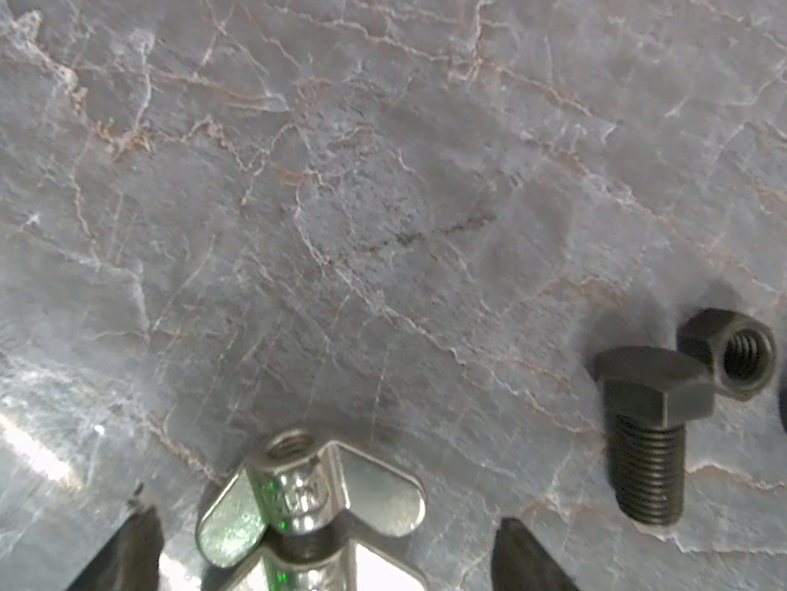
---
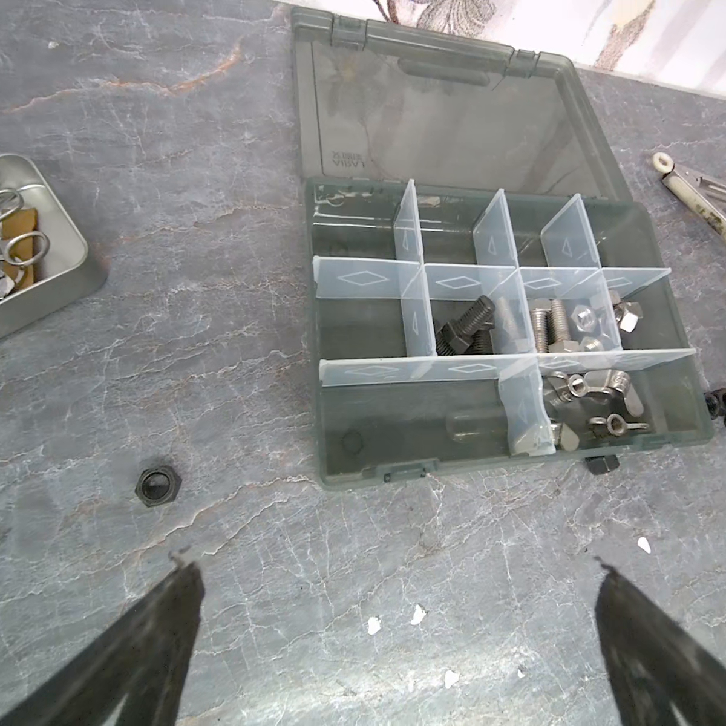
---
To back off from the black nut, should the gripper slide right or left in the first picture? Left.
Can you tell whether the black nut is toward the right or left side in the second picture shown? Left.
